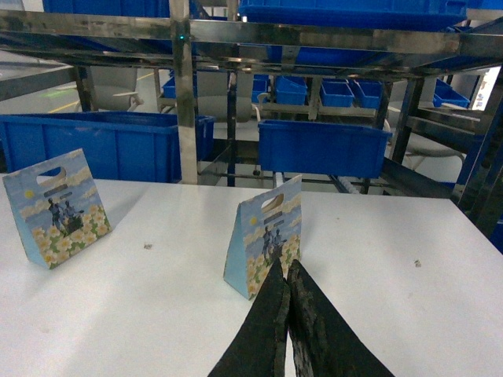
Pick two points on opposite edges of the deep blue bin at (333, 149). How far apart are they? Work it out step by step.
Physical size ≈ 42.5 cm
Edges: (260, 144), (383, 153)
Size in pixels = √((383 − 260)² + (153 − 144)²) = 123 px
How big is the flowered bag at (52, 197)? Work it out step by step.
Physical size ≈ 15.6 cm
Edges: (40, 162), (73, 255)
Size in pixels = √((73 − 40)² + (255 − 162)²) = 99 px
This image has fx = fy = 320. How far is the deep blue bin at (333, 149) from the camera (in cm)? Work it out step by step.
Depth = focal length × physical size ÷ size in pixels = 320 × 42.5 ÷ 123 = 110.6 cm
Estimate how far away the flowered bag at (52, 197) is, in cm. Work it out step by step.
Depth = focal length × physical size ÷ size in pixels = 320 × 15.6 ÷ 99 = 50.4 cm
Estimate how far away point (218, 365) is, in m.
0.061
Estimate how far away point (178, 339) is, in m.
0.396
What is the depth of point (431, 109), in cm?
117.8
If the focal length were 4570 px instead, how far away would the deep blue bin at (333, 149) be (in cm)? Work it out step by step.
Depth = focal length × physical size ÷ size in pixels = 4570 × 42.5 ÷ 123 = 1579.1 cm
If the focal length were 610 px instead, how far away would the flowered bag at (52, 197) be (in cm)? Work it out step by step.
Depth = focal length × physical size ÷ size in pixels = 610 × 15.6 ÷ 99 = 96.1 cm
